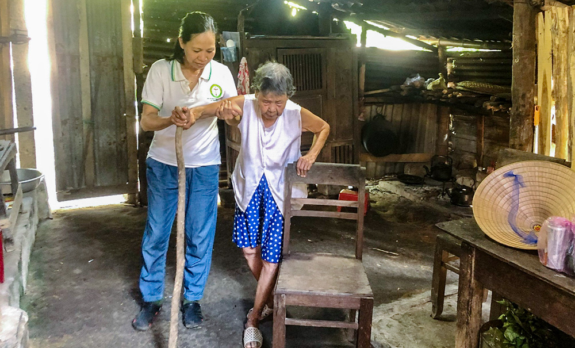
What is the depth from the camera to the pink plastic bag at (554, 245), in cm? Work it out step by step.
Opposite edges: (556, 216), (556, 271)
Real size parallel to the image plane ≈ 23.4 cm
Apparent size = 271 - 216 = 55 px
Focal length ≈ 470 px
Distance from the camera = focal length × real size / apparent size = 470 × 23.4 / 55 = 200.0 cm
